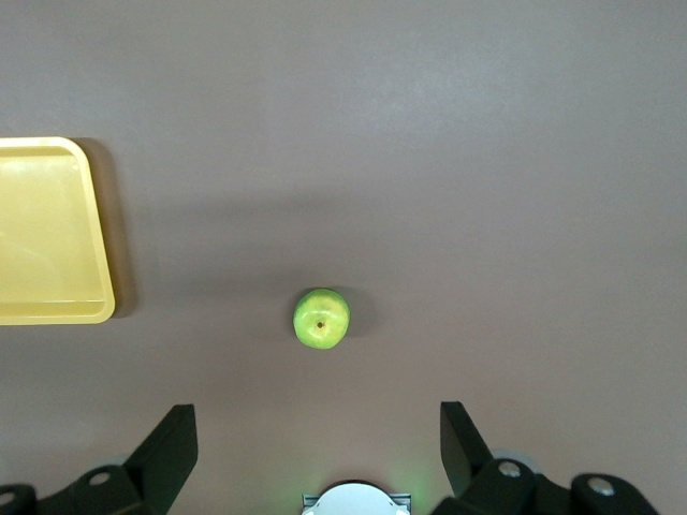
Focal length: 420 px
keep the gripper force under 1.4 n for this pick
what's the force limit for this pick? 1.4 n
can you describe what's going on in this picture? a green apple sits on a plain greyish surface, with part of a yellow tray off to the left. two black gripper fingers poke in from the bottom corners, and there's a rounded white part between them at the bottom edge.
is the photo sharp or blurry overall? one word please sharp
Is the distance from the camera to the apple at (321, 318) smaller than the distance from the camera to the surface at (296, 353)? yes
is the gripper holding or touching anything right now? no, the gripper is open and empty.
